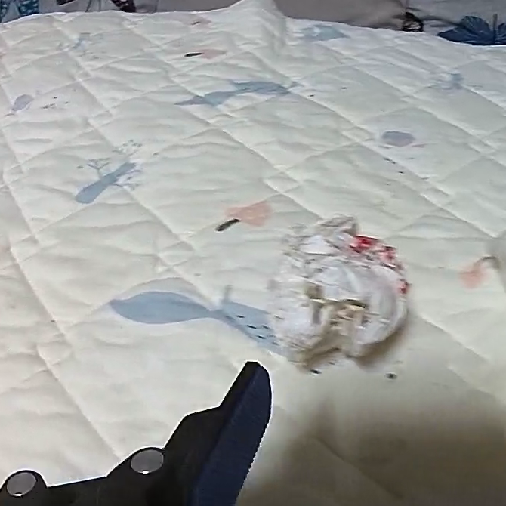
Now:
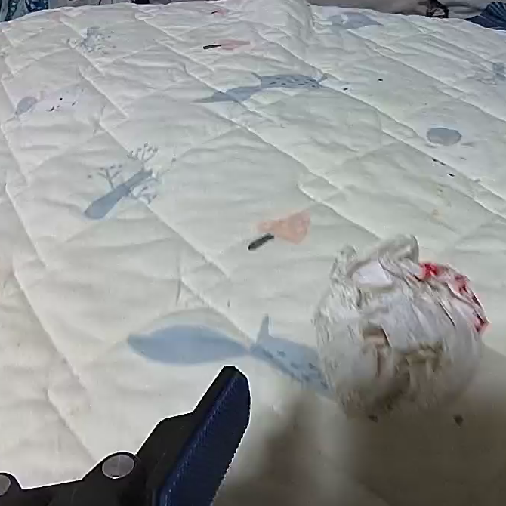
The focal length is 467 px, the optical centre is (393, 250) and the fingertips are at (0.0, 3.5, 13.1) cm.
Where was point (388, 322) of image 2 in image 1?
[323, 280]
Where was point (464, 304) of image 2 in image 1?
[391, 270]
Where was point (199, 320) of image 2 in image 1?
[171, 288]
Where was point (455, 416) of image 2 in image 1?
[388, 373]
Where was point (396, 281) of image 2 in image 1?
[335, 250]
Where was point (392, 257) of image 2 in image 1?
[333, 231]
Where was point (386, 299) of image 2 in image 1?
[323, 262]
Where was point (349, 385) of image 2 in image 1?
[291, 334]
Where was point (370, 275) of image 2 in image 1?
[313, 245]
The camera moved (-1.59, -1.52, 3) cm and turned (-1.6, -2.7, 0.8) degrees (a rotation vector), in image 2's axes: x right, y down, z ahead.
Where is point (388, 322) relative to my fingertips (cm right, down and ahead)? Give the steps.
In image 1: (323, 280)
Lens distortion: small
Corrected for the turn = (323, 280) rotated by (1.6, 2.7, -0.8) degrees = (346, 268)
Disparity in y = 268 - 322 = -54 px
Pixels from centre = 268 - 250 = 18 px
Depth = (focal length * move down - pixels from centre * move ahead) / disparity = (467 * (-1.52) - 18 * 3) / (-54) = (-709.84 - 54) / (-54) = -763.84 / (-54) = 14.1 cm
Right of the camera = (x - centre x) * depth / focal length = (388 - 393) * 14.1 / 467 = -0.2 cm
Down from the camera = (y - centre y) * depth / focal length = (322 - 250) * 14.1 / 467 = 2.2 cm
From the fingertips = (right, down, depth) - fingertips = (-0.2, 2.2, 14.1) - (0.0, 3.5, 13.1) = (-0.2, -1.3, 1.0) cm
Between the fingers? maybe
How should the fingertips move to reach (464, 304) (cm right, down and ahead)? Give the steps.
In image 1: (391, 270)
Lens distortion: small
Corrected for the turn = (391, 270) rotated by (1.6, 2.7, -0.8) degrees = (413, 257)
Disparity in x = 413 - 464 = -51 px
Pixels from centre = 413 - 393 = 20 px
Depth = (focal length * move right - pixels from centre * move ahead) / disparity = (467 * (-1.59) - 20 * 3) / (-51) = (-742.53 - 60) / (-51) = -802.53 / (-51) = 15.7 cm
Right of the camera = (x - centre x) * depth / focal length = (464 - 393) * 15.7 / 467 = 2.4 cm
Down from the camera = (y - centre y) * depth / focal length = (304 - 250) * 15.7 / 467 = 1.8 cm
From the fingertips = (right, down, depth) - fingertips = (2.4, 1.8, 15.7) - (0.0, 3.5, 13.1) = (2.4, -1.7, 2.6) cm
Between the fingers? no
